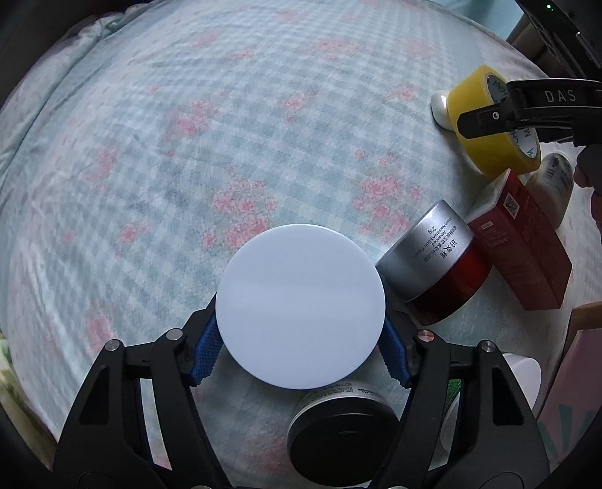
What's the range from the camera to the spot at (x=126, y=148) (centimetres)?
About 15.7 centimetres.
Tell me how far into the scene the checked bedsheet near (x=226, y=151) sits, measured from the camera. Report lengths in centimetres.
14.9 centimetres from the camera.
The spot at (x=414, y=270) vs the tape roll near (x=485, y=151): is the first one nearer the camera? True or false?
True
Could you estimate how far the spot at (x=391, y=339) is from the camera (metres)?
Estimated at 0.080 metres.
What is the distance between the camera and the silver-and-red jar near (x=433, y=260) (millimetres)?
That's 85 millimetres.
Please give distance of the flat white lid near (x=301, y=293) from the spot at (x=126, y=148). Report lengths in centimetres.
Just about 20.1 centimetres.
